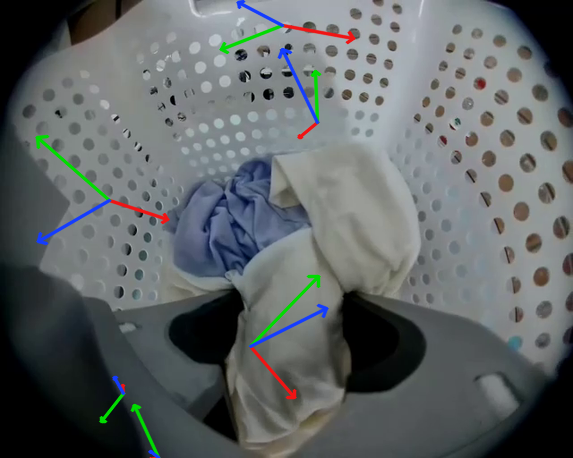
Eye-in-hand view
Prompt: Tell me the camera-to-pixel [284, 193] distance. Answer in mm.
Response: 97

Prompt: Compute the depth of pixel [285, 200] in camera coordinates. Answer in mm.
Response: 97

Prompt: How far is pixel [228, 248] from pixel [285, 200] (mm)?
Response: 54

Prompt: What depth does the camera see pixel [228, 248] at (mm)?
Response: 94

